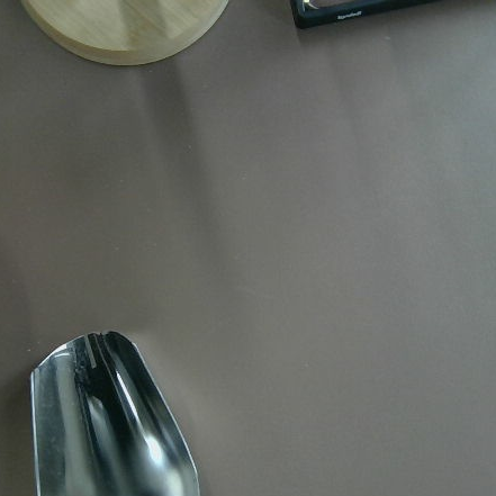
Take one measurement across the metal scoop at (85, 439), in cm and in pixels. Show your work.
Actual size ≈ 9.2 cm
Edges: (33, 443), (180, 433)
Size in pixels = √((180 - 33)² + (443 - 433)²) = 147 px
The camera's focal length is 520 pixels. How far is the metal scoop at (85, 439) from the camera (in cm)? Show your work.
Depth = focal length × actual size / size in pixels = 520 × 9.2 / 147 = 32.5 cm
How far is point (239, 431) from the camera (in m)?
0.35
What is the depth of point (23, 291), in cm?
34.9
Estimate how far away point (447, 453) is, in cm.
34.9
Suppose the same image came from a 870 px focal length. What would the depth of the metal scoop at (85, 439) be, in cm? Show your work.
Depth = focal length × actual size / size in pixels = 870 × 9.2 / 147 = 54.4 cm
